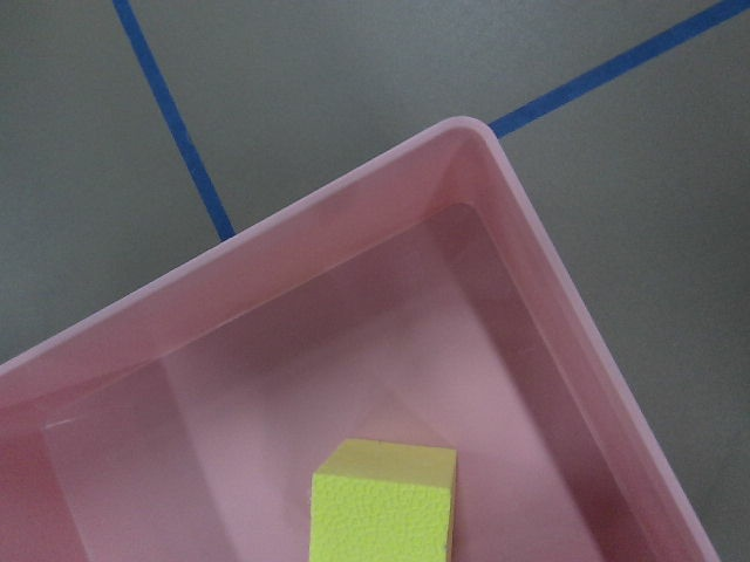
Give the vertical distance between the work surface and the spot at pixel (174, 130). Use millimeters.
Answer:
Approx. 0 mm.
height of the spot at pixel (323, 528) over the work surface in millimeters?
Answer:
Approx. 64 mm.
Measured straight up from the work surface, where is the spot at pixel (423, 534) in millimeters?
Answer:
Approx. 63 mm.
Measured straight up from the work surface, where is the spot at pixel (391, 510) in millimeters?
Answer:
Approx. 63 mm.
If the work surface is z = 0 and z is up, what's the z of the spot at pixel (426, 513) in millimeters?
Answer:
Approx. 63 mm.
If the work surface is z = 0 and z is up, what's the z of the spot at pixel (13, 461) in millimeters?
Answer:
Approx. 23 mm.
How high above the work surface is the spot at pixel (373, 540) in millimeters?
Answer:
Approx. 64 mm.
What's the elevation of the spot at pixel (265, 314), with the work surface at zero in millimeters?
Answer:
Approx. 0 mm.
